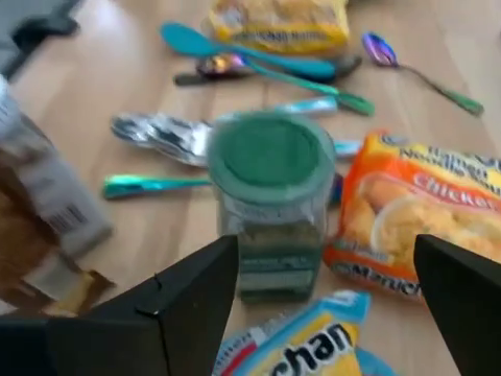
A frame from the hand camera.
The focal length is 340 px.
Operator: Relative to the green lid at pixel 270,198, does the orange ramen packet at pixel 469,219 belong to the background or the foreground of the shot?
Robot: The background.
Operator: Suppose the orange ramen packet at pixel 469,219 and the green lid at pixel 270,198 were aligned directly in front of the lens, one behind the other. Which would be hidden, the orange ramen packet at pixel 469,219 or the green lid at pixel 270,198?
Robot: The orange ramen packet.
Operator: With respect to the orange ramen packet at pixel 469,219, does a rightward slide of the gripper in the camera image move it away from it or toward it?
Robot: Toward it.
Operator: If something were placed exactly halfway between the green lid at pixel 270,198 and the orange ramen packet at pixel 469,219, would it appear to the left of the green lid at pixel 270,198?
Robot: No.
